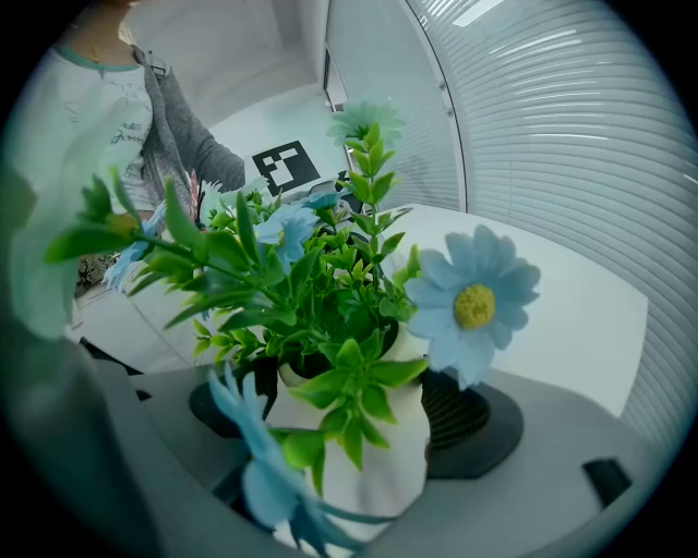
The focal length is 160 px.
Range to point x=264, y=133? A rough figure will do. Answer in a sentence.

The estimated depth of point x=264, y=133 from the camera is 169 centimetres.

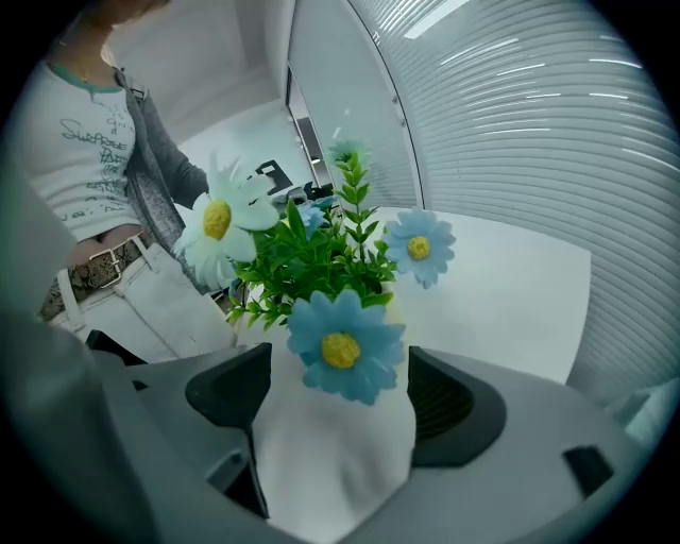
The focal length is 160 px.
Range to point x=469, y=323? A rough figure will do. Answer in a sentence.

The estimated depth of point x=469, y=323 from the camera is 14 centimetres.

